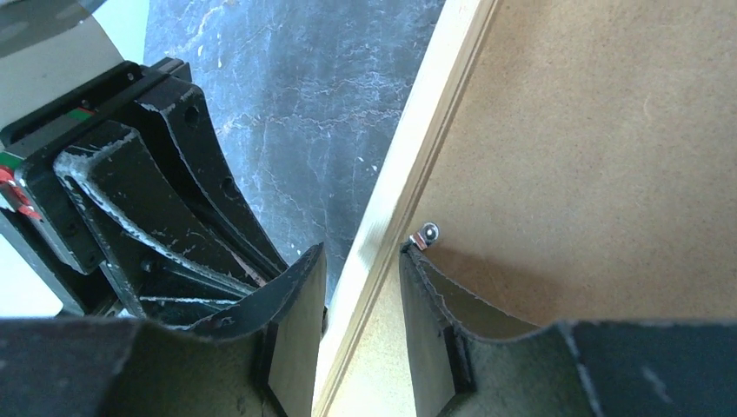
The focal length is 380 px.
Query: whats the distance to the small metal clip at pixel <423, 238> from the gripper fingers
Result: Around 2.5 cm
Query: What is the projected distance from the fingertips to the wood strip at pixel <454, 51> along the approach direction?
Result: Around 4.3 cm
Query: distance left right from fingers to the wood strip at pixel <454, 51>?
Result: 3.2 cm right
